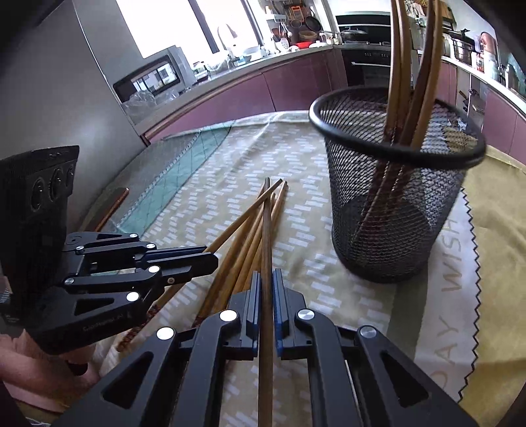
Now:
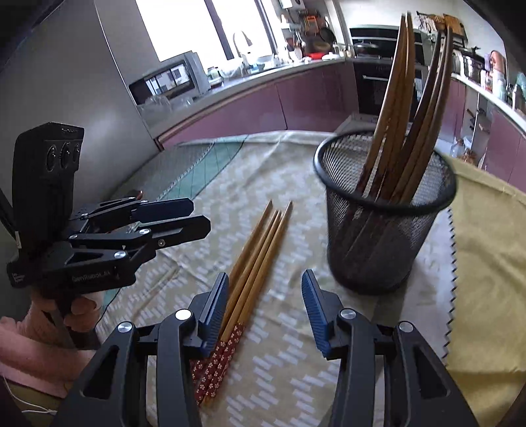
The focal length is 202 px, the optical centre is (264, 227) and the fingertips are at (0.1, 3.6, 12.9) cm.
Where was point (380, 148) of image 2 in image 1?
[387, 101]
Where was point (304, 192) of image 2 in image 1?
[300, 171]
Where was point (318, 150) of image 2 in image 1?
[313, 106]
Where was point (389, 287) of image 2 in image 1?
[407, 273]
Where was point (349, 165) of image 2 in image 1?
[351, 121]
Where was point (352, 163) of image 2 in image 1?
[354, 120]
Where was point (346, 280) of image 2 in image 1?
[357, 268]
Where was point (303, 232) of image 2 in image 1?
[302, 214]
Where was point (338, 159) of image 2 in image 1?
[338, 115]
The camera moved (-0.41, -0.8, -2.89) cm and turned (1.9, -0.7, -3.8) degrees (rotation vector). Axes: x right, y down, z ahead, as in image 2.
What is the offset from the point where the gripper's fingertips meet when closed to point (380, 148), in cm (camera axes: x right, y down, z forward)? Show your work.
Match in image 1: (387, 101)
Lens distortion: too large to triangulate
Depth by eye ~ 12.0 cm
Right of the camera ~ 8.4 cm
Down from the camera ~ -5.7 cm
Offset = (right, down, depth) - fingertips = (8.4, -5.7, 12.0) - (0.1, 3.6, 12.9) = (8.3, -9.3, -0.9) cm
If I closed now, would that point be between the fingertips? no
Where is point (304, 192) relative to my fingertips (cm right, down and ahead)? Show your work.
Match in image 1: (300, 171)
Lens distortion: too large to triangulate
Depth by eye ~ 23.9 cm
Right of the camera ~ 4.9 cm
Down from the camera ~ -4.2 cm
Offset = (right, down, depth) - fingertips = (4.9, -4.2, 23.9) - (0.1, 3.6, 12.9) = (4.8, -7.8, 11.0) cm
If I closed now, would that point be between the fingertips? no
